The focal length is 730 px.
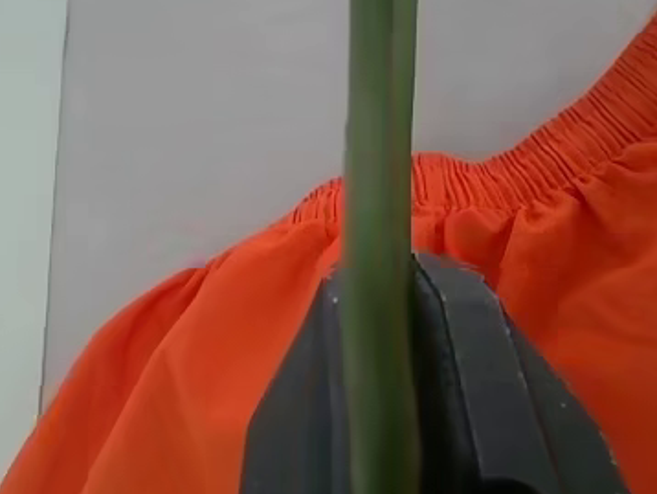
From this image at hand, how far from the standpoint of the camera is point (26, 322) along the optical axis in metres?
0.295

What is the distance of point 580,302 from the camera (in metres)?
0.193

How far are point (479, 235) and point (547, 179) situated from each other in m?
0.030

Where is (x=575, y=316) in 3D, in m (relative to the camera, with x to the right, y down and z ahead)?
(0.065, 0.018, 0.191)

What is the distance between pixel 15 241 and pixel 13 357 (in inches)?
2.10

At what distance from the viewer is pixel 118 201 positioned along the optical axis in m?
0.301

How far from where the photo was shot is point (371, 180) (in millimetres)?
74

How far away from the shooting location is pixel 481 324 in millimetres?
72

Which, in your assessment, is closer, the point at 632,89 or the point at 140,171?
the point at 632,89

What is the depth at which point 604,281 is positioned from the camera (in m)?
0.192

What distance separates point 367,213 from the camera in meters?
0.075

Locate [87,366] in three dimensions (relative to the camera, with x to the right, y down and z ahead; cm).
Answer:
(-7.2, 3.5, 21.5)

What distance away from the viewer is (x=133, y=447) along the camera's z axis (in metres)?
0.201

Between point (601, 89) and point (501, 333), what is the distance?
0.563 ft

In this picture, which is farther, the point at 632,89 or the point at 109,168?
the point at 109,168

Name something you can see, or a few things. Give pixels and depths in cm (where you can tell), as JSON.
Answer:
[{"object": "wire", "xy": [380, 258]}, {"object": "gathered waistband", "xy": [599, 131], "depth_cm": 21.6}]

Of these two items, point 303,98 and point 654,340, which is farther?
point 303,98
